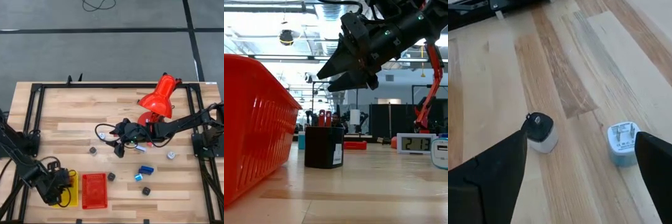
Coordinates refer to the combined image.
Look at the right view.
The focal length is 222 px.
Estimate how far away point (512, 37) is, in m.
0.389
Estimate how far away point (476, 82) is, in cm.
33.6
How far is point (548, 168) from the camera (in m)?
0.233
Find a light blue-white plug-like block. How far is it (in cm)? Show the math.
Position in the image: (621, 142)
Edges: (623, 122), (623, 167)
Size in the image = 167 - 122 = 45 px
True size ≈ 4.4 cm
Depth = focal length × true size / size in the image = 222 × 4.4 / 45 = 21.7 cm
